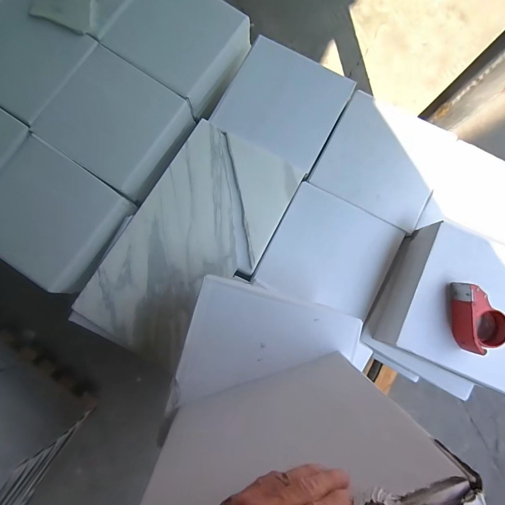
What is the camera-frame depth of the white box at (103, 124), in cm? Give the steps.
Edge pixels: (63, 87), (170, 161)
Actual size across the line of sight ≈ 38.6 cm
Size in pixels = √((170 - 63)² + (161 - 87)²) = 130 px
Focal length ≈ 290 px
Depth = focal length · actual size / size in pixels = 290 · 38.6 / 130 = 86.1 cm
